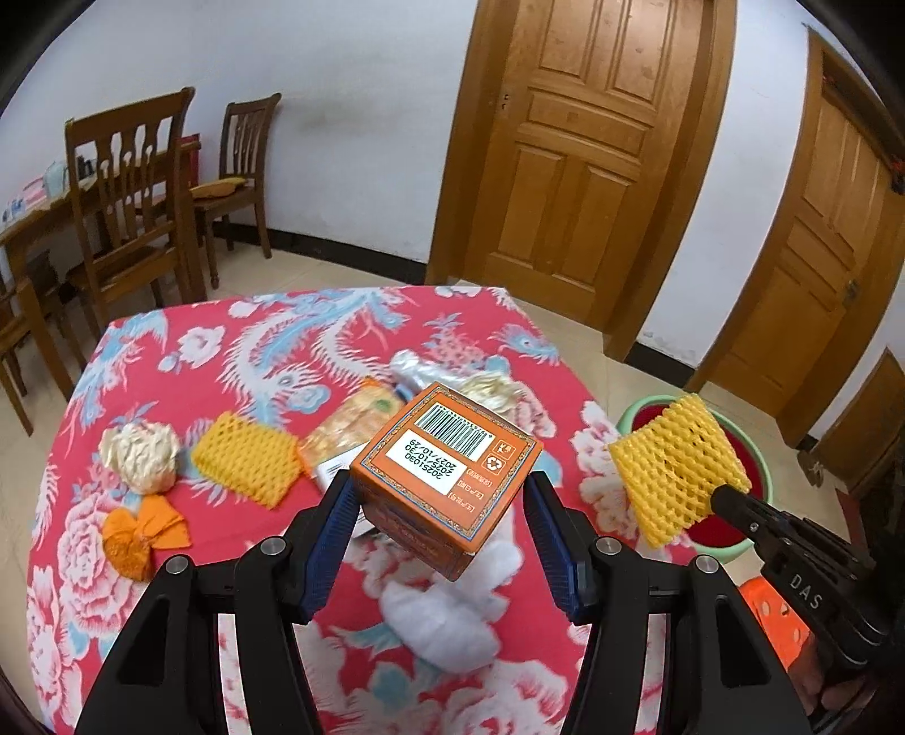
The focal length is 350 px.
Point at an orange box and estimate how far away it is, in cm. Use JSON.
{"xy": [441, 473], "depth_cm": 9.5}
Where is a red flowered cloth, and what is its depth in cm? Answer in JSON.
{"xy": [281, 358], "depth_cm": 31.4}
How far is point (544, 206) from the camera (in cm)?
135.5
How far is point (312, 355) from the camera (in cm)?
32.5
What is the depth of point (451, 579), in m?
0.12
